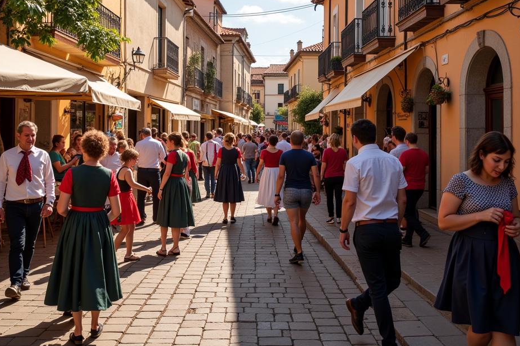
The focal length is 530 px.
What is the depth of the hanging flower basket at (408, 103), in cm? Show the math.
Edge pixels: (407, 95), (407, 113)
True span ~ 40.3 cm
Span in the image = 113 - 95 = 18 px
Depth = focal length * true span / span in the image = 530 * 40.3 / 18 = 1186.6 cm
